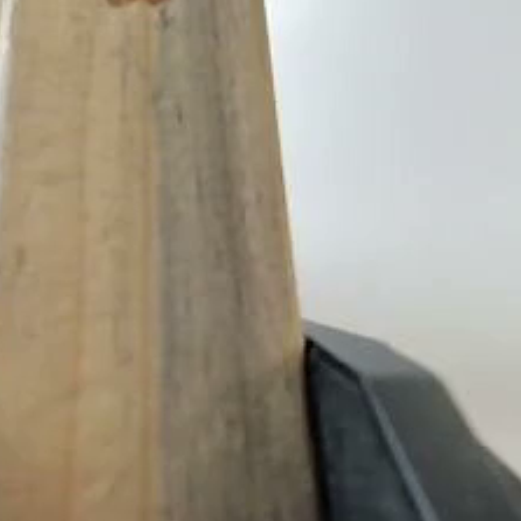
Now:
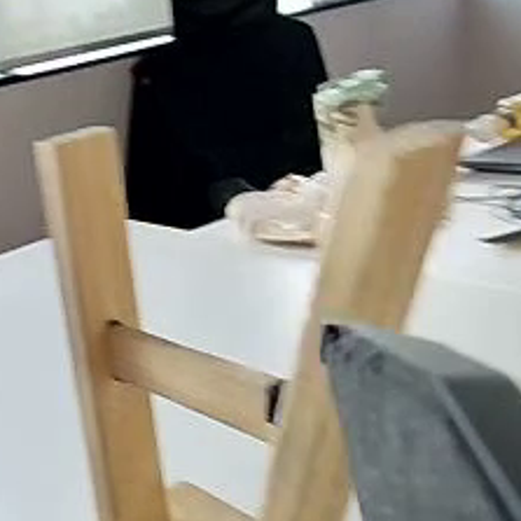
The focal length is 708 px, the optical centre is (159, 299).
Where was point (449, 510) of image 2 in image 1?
on the gripper
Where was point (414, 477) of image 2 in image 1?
on the gripper
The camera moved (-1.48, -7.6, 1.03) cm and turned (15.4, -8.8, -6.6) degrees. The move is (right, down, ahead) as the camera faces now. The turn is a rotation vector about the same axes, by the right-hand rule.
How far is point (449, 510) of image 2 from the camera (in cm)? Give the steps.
In image 1: it moves with the camera, so can't triangulate
Depth ≈ 6.7 cm
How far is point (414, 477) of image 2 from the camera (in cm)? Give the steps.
In image 1: it moves with the camera, so can't triangulate
Depth ≈ 7.4 cm
